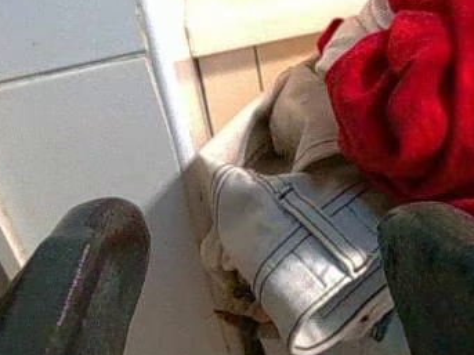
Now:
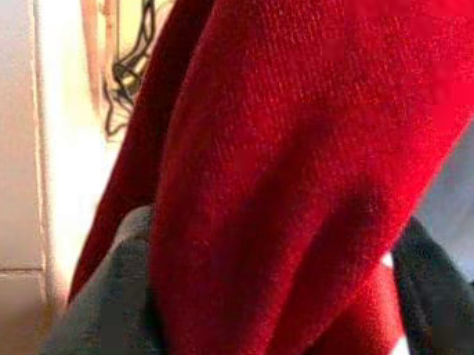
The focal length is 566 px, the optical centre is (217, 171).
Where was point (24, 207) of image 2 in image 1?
out of view
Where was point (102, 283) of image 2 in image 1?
on the gripper
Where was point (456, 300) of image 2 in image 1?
on the gripper
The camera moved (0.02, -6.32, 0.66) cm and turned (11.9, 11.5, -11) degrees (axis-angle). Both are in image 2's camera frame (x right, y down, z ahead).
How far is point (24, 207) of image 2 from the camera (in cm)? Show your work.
In image 1: out of view, so can't triangulate
Depth by eye: about 27.6 cm
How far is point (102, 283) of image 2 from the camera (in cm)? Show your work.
In image 1: it moves with the camera, so can't triangulate
Depth by eye: about 6.8 cm
